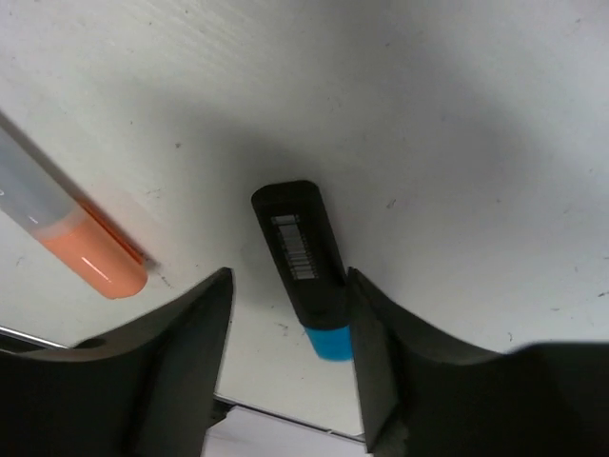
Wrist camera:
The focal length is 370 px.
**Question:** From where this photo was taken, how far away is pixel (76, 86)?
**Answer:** In this image, the depth of pixel (76, 86) is roughly 111 mm.

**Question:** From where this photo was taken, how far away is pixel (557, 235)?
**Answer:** In this image, the depth of pixel (557, 235) is roughly 135 mm.

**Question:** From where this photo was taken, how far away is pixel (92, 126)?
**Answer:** In this image, the depth of pixel (92, 126) is roughly 121 mm.

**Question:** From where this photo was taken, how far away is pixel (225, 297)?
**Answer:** In this image, the depth of pixel (225, 297) is roughly 132 mm.

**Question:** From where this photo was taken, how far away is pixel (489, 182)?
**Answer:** In this image, the depth of pixel (489, 182) is roughly 121 mm.

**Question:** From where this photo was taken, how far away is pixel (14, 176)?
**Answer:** In this image, the depth of pixel (14, 176) is roughly 126 mm.

